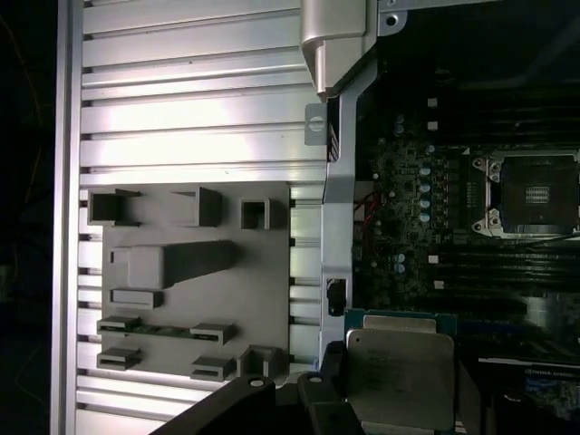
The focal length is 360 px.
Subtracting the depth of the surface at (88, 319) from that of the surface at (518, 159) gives -0.12m.
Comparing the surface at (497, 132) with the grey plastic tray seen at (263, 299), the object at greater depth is the grey plastic tray seen at (263, 299).
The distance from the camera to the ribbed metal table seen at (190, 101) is 0.39m.
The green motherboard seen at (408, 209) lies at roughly 0.32m from the camera.
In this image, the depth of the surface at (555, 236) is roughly 0.30m.
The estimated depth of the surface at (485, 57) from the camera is 0.25m.
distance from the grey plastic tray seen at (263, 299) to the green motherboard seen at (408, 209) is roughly 0.17m
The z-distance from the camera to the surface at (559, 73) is 0.28m.
